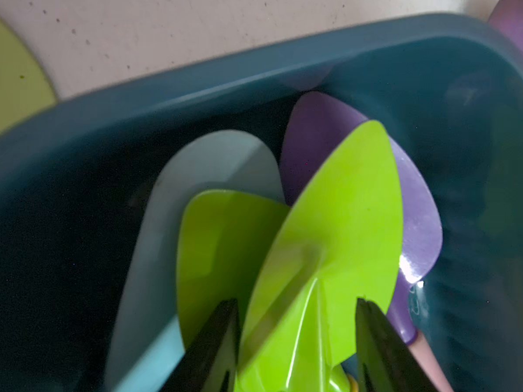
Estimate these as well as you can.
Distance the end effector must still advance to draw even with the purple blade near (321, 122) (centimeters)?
3.9

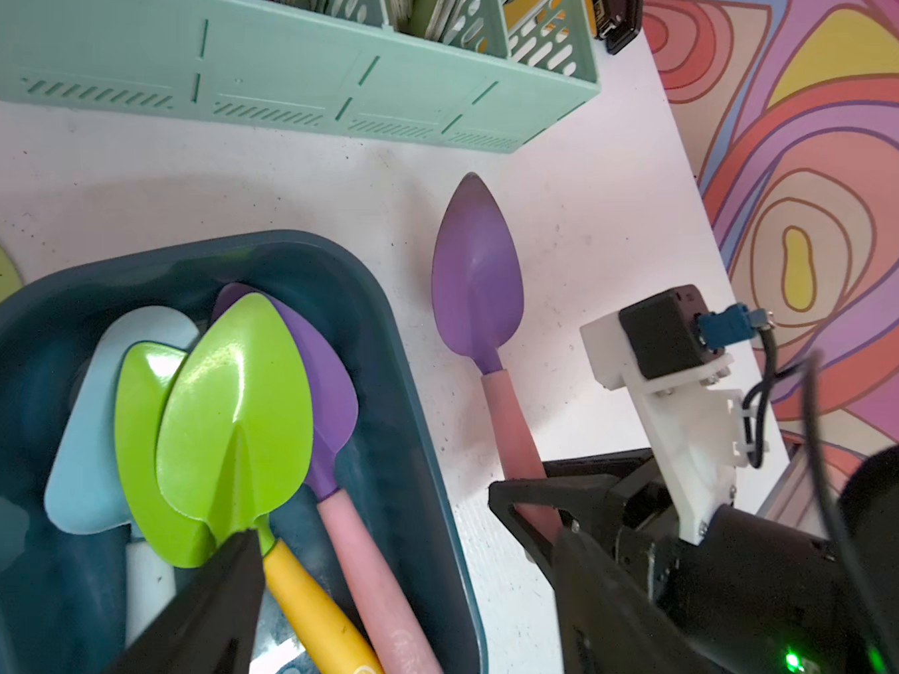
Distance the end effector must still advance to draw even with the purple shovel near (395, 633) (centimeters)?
6.9

